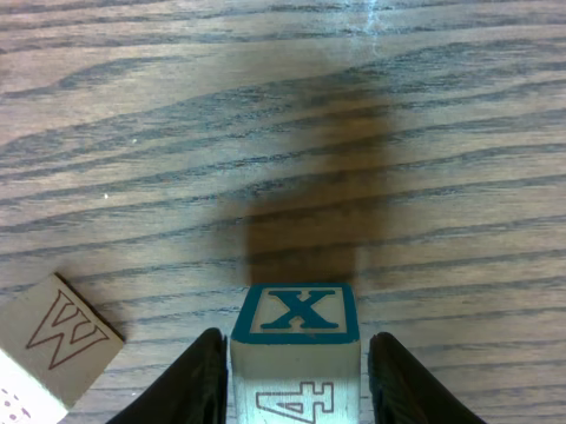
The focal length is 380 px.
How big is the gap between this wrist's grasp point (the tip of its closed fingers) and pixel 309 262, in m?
0.025

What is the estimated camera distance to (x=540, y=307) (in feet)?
0.351

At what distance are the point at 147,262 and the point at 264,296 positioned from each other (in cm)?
3.8

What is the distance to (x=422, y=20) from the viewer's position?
0.091 metres

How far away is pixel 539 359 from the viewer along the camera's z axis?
0.111 metres

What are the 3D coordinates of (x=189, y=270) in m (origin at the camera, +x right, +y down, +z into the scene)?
(-0.027, 0.017, 0.115)

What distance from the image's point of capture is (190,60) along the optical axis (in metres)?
0.099

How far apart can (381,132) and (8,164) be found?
0.104 m

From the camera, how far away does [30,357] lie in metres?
0.096

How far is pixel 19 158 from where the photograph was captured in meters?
0.111

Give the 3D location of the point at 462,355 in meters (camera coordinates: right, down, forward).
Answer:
(0.055, 0.044, 0.114)

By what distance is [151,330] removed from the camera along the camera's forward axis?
122 millimetres

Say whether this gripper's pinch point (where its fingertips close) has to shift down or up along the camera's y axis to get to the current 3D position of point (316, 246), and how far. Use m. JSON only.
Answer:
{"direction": "up", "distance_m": 0.025}

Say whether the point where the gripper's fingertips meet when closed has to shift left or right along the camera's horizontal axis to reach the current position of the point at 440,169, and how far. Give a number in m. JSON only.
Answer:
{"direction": "right", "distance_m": 0.036}

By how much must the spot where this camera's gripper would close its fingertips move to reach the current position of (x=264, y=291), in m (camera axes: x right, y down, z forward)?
(-0.011, -0.013, 0.009)

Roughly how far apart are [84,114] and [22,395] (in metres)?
0.071

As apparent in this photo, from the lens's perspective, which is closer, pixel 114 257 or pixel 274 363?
pixel 274 363

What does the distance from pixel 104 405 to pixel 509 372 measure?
0.433 feet

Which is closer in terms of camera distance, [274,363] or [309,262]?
[274,363]

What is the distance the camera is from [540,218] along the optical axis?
0.100m

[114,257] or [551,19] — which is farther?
[114,257]

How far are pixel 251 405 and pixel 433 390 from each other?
0.128 ft

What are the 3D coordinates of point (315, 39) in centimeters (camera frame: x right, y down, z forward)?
(0.8, -4.3, 9.5)

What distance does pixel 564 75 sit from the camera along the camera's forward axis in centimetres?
9.1

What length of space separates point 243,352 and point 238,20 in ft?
0.258
